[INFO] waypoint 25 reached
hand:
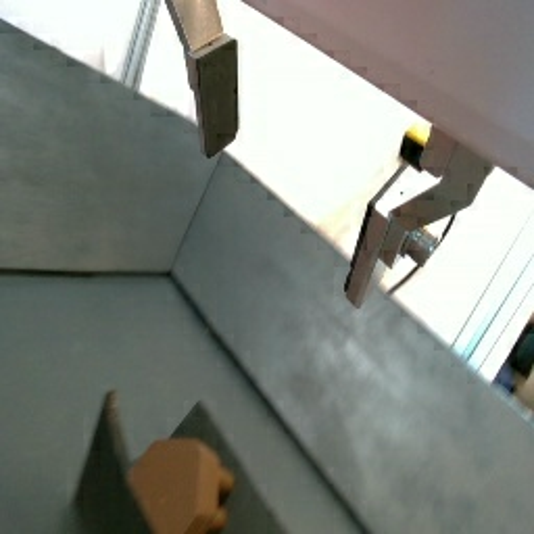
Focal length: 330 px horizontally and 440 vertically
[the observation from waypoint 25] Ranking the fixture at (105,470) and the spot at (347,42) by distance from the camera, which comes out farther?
The fixture at (105,470).
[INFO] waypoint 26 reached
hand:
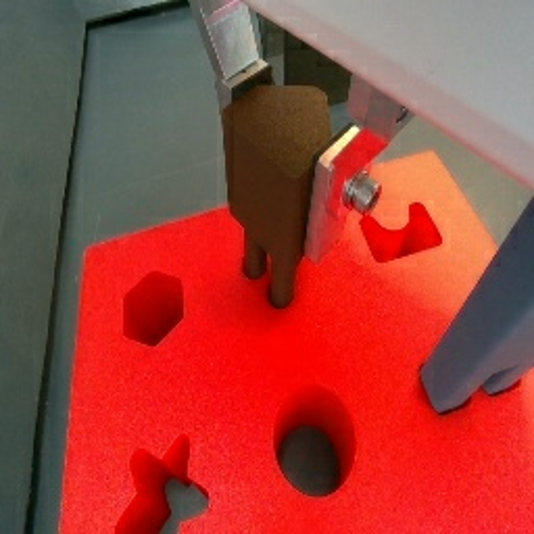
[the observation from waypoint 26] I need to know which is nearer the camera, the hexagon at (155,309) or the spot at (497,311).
The spot at (497,311).
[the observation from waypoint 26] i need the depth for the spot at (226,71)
127 millimeters.
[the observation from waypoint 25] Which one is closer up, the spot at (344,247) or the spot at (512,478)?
The spot at (512,478).
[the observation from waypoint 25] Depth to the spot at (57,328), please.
321 millimeters.
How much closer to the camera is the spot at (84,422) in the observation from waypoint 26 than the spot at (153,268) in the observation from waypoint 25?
332 millimeters.
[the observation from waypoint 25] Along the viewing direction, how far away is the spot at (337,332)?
434 millimeters.
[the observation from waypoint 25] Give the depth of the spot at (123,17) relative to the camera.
871 millimeters.
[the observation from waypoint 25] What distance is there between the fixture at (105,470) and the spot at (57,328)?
169 millimeters.
